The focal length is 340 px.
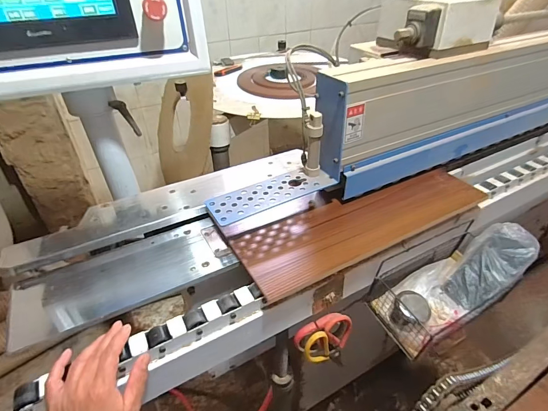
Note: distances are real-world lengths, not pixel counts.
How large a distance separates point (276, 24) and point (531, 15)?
148.3 cm

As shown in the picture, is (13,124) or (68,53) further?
(13,124)

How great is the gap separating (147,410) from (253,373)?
0.395 m

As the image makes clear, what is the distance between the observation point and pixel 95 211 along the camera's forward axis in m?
0.637

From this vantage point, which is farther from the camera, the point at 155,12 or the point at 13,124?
the point at 13,124

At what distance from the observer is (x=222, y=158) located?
1203 millimetres

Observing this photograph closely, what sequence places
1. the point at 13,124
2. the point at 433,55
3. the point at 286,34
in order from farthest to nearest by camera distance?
the point at 286,34 → the point at 13,124 → the point at 433,55

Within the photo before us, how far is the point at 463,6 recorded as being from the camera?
0.583m

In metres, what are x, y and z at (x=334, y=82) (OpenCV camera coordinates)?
(0.095, -0.193, 0.536)

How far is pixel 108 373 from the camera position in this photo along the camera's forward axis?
1.290 feet

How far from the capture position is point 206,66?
0.627m

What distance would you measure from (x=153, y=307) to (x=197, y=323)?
1258mm

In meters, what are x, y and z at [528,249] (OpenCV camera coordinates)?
(0.478, 0.083, 0.629)

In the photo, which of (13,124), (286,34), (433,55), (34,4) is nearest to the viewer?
(34,4)

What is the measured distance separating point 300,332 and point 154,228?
0.322 m

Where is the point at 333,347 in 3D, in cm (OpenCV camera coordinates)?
(11.5, 27.4, 65.7)

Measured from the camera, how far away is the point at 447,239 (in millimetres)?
686

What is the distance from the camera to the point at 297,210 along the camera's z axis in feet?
2.226

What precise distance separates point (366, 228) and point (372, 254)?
48mm

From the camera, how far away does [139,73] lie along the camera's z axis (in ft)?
2.047

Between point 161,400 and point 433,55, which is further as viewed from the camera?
point 161,400

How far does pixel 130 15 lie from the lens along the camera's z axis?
55.5 centimetres

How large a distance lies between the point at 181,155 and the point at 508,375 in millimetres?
1136
